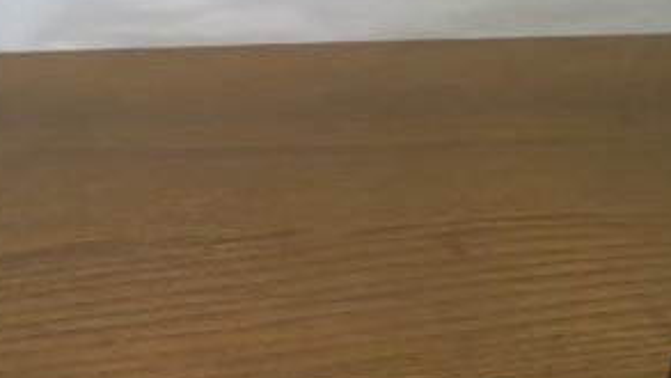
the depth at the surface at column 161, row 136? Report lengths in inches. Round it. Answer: around 19 in
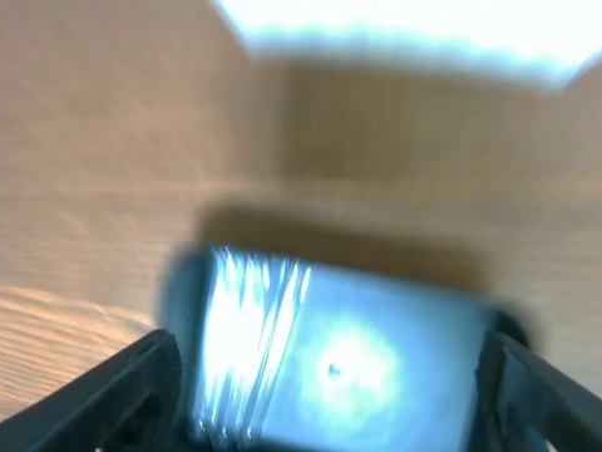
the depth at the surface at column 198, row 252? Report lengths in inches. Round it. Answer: around 10 in
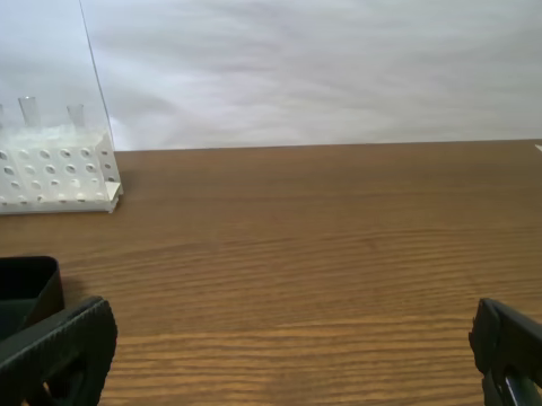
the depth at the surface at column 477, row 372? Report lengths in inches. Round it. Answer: around 10 in
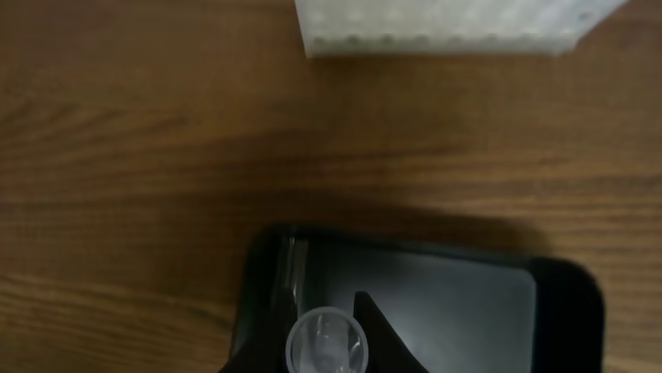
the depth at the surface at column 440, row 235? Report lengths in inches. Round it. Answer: around 9 in
